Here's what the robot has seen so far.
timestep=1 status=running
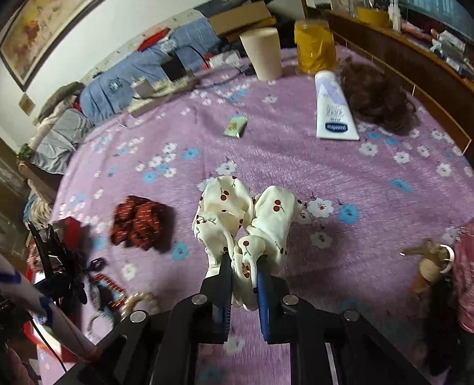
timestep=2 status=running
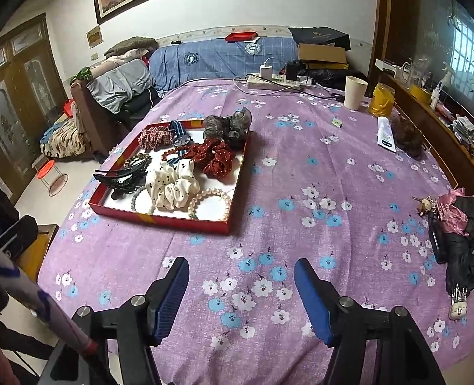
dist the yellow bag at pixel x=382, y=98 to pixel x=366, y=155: 28.2 cm
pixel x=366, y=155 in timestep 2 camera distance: 38.6 cm
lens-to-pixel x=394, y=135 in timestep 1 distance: 21.3 cm
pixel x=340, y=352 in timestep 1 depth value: 4.8 cm
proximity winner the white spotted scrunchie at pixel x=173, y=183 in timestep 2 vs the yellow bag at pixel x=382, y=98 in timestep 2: The white spotted scrunchie
